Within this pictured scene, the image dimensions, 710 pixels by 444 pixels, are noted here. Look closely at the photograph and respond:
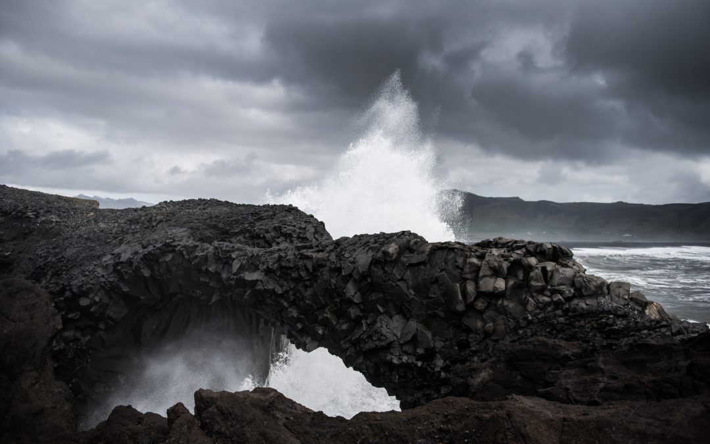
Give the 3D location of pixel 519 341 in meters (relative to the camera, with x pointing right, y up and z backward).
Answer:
(2.66, -1.92, -6.66)

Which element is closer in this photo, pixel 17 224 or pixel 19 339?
pixel 19 339

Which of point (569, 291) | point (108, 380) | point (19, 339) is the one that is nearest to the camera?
point (569, 291)

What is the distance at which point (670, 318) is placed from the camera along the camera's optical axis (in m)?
6.09

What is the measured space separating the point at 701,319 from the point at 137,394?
66.6ft

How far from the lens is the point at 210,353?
11.3 meters

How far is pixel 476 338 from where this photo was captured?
282 inches

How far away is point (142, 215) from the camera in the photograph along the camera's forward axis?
12.4 meters

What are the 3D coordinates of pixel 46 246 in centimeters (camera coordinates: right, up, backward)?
(-808, -65, -1080)

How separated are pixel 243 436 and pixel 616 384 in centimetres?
489

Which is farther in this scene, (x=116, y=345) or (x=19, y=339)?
(x=116, y=345)

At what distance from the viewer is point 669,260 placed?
37.9 metres

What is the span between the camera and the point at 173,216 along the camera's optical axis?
12094mm

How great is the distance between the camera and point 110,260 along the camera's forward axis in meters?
9.91

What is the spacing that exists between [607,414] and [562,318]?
210 cm

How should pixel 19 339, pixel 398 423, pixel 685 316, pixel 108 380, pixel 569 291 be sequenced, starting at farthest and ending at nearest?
pixel 685 316 > pixel 108 380 > pixel 19 339 > pixel 569 291 > pixel 398 423

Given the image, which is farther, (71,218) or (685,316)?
(685,316)

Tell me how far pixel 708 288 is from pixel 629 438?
1031 inches

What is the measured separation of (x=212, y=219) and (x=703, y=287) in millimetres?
27411

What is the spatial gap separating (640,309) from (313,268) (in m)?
5.87

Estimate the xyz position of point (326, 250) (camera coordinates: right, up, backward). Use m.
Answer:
(-0.64, -0.64, -9.30)

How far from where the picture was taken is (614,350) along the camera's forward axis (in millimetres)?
5820

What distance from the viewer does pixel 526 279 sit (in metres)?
7.04
